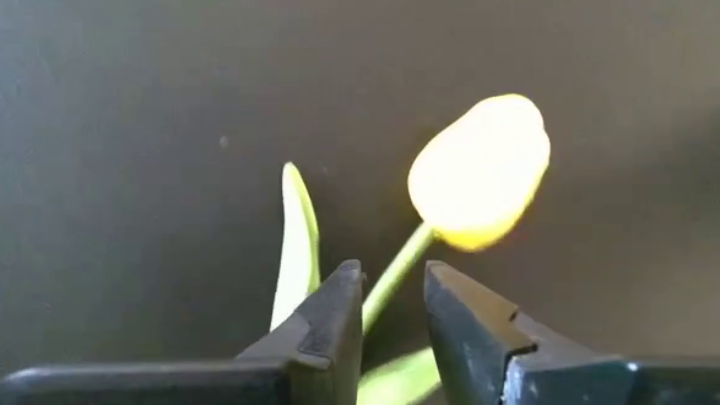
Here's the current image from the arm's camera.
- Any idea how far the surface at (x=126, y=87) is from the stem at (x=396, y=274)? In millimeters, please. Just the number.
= 102
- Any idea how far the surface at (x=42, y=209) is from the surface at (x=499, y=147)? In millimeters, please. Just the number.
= 141
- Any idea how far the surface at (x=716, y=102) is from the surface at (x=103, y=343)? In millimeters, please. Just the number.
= 253
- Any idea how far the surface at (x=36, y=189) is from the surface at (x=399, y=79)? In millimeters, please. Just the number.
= 115
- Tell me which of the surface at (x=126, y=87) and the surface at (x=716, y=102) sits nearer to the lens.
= surface at (x=126, y=87)
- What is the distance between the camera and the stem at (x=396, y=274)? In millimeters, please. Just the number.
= 137
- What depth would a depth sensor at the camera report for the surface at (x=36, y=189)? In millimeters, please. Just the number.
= 113
